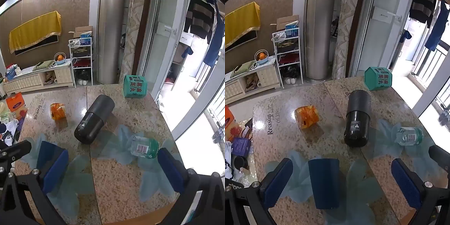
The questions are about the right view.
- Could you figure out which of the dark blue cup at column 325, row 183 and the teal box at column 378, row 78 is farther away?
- the teal box
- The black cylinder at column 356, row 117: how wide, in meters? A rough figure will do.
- 0.07 m
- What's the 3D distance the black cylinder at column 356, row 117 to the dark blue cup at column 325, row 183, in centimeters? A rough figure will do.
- 19 cm
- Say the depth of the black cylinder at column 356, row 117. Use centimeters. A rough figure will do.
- 32 cm
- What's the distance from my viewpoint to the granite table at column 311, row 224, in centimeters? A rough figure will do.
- 21 cm
